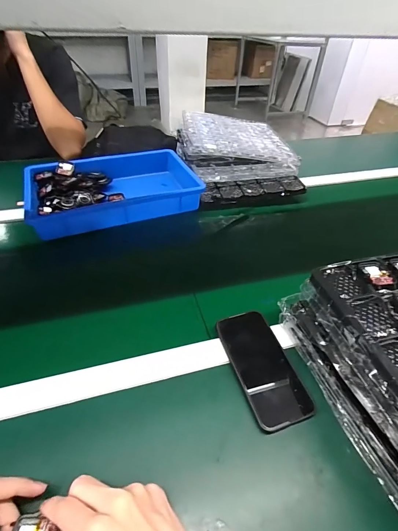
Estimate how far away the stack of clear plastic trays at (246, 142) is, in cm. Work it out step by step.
Opposite edges: (177, 152), (294, 152)
Physical size ≈ 32.7 cm
Size in pixels = 294 − 177 = 117 px
Focal length ≈ 290 px
Distance = focal length × physical size ÷ size in pixels = 290 × 32.7 ÷ 117 = 81.1 cm
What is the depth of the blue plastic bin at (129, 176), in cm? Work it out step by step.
Opposite edges: (23, 205), (204, 182)
Physical size ≈ 42.9 cm
Size in pixels = √((204 − 23)² + (205 − 182)²) = 182 px
Distance = focal length × physical size ÷ size in pixels = 290 × 42.9 ÷ 182 = 68.4 cm
